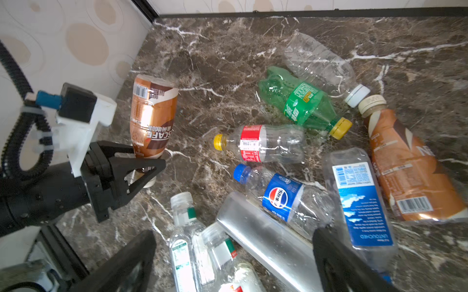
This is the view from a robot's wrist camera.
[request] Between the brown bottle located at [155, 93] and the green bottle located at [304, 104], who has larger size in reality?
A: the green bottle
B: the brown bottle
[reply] A
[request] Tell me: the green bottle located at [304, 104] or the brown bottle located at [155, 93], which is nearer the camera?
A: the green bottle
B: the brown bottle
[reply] B
